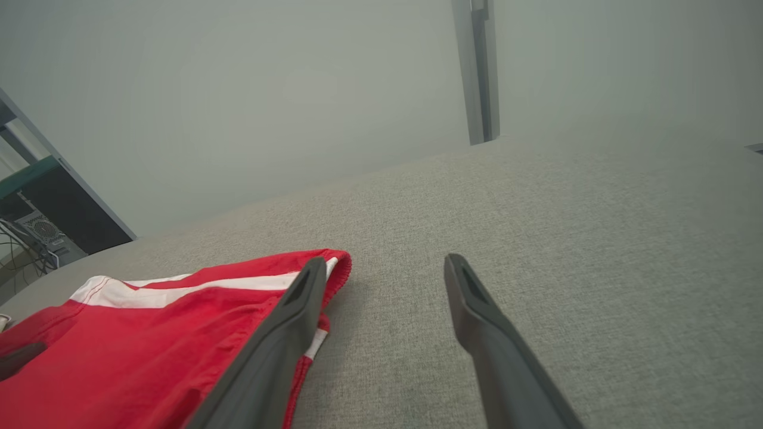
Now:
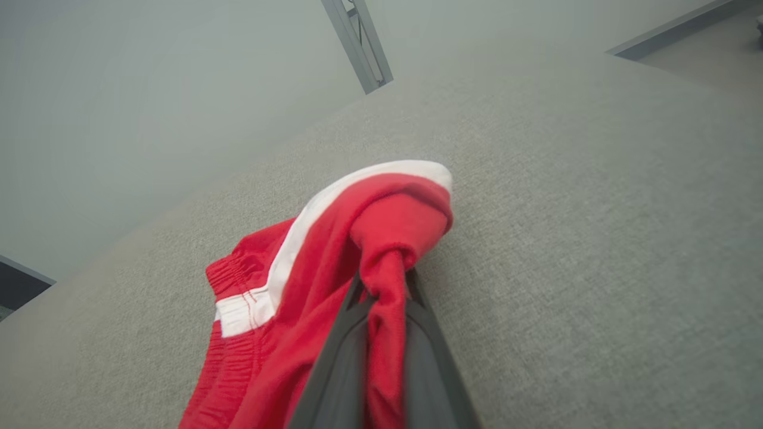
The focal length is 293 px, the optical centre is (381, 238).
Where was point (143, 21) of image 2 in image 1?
[299, 33]
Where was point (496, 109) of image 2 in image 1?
[667, 183]
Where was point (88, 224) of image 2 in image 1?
[185, 193]
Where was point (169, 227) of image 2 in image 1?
[289, 215]
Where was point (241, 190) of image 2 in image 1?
[367, 199]
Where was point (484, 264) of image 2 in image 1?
[686, 338]
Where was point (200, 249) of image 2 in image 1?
[329, 243]
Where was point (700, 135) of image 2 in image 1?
out of view
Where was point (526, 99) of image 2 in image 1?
[700, 180]
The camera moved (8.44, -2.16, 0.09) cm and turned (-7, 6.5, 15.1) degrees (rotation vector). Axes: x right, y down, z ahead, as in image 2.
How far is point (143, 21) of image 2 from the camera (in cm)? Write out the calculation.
Same point in image 1: (299, 33)
Lens distortion: too large to triangulate
Depth ≈ 46.7 cm
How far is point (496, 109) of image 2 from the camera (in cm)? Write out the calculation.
Same point in image 1: (667, 183)
Lens distortion: too large to triangulate
Depth ≈ 23.6 cm
